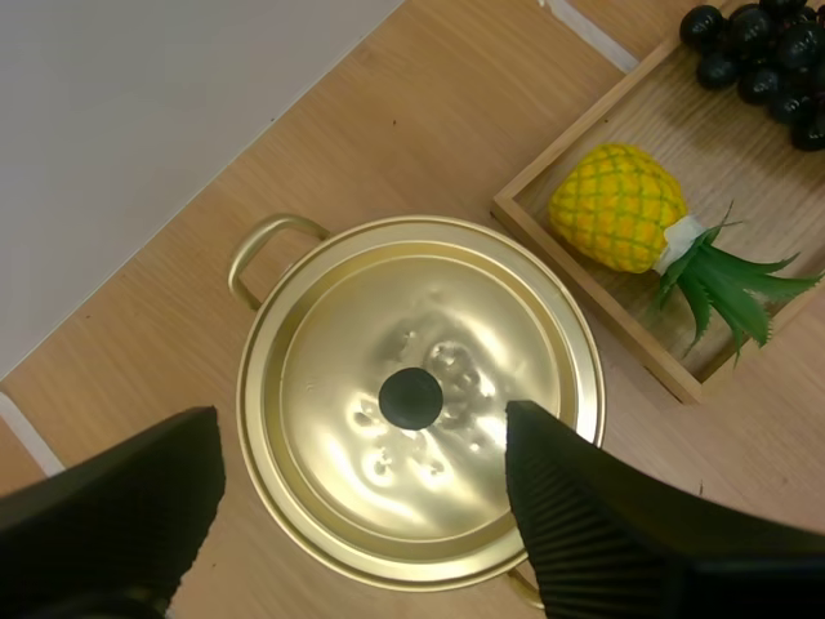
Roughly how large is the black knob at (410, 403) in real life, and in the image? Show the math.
Physical size ≈ 2.5 cm
Edge pixels: (410, 368), (410, 430)
Size in the image = 430 - 368 = 62 px
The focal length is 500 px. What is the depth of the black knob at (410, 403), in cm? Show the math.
Depth = focal length · physical size / size in the image = 500 · 2.5 / 62 = 20.2 cm
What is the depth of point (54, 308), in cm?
32.1
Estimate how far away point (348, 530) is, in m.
0.23
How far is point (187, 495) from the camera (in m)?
0.10
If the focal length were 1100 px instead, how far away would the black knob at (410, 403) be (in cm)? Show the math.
Depth = focal length · physical size / size in the image = 1100 · 2.5 / 62 = 44.4 cm
